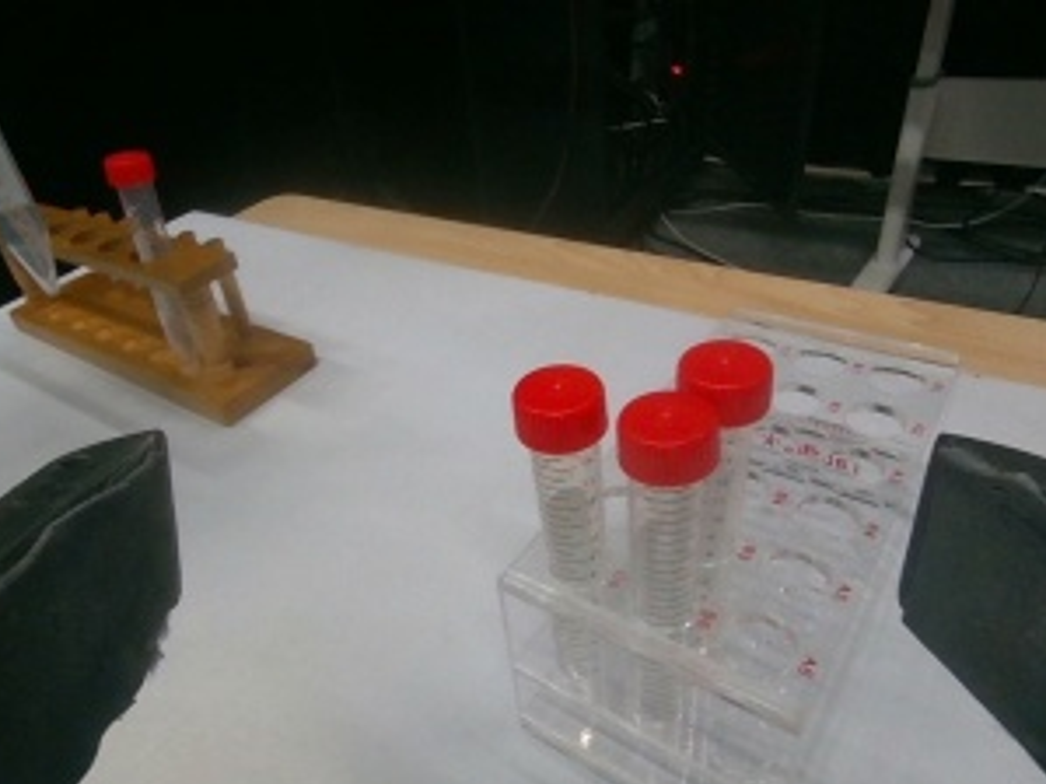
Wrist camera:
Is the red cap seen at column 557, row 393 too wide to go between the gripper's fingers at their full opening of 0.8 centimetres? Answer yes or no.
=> Yes
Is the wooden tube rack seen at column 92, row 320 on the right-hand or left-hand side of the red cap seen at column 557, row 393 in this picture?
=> Left
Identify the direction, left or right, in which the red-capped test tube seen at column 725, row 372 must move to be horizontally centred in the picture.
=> Left
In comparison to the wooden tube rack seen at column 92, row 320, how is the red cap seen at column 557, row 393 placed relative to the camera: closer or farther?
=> Closer
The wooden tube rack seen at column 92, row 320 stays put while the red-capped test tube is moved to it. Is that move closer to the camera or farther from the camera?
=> Farther
